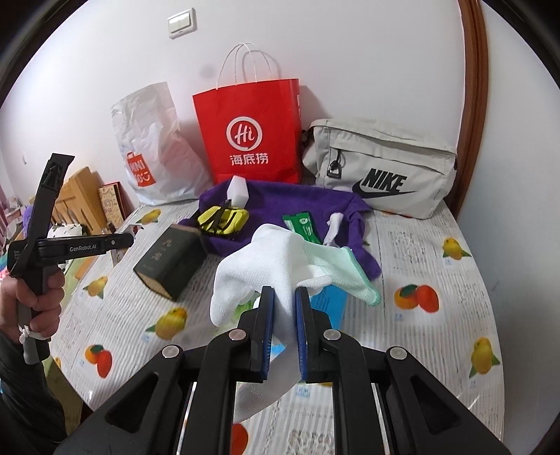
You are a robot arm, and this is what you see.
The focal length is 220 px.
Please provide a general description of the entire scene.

A table covered with a fruit-patterned cloth stands against a pale wall and holds several bags and assorted small items. Dark gripper fingers extend from the bottom of the view, and a person's hand holds a black device at the left edge.

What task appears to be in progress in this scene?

A gripper appears to be handling a crumpled white item over a table with assorted bags and objects on it.

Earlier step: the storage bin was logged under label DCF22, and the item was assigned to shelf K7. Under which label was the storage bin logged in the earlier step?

DCF22

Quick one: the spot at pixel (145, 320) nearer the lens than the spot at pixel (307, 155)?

Yep.

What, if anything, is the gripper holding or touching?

A crumpled white item

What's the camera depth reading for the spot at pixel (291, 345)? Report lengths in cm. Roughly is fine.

11

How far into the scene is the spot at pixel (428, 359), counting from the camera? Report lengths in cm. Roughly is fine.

21

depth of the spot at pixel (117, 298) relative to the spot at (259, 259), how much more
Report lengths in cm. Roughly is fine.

19

